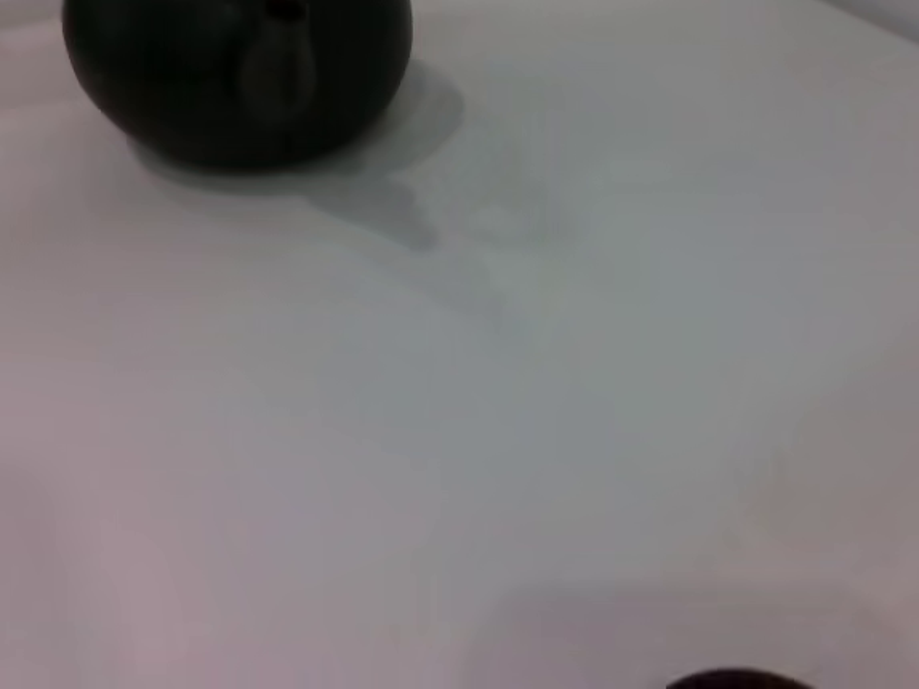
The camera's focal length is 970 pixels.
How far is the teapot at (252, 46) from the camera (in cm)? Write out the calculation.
Actual span ~ 12.3 cm
Edge pixels: (66, 46), (410, 46)
Span in pixels = 410 - 66 = 344 px
Depth = focal length * actual span / span in pixels = 970 * 12.3 / 344 = 34.7 cm
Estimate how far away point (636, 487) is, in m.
0.254
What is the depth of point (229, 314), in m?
0.312
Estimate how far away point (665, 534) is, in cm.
24.3
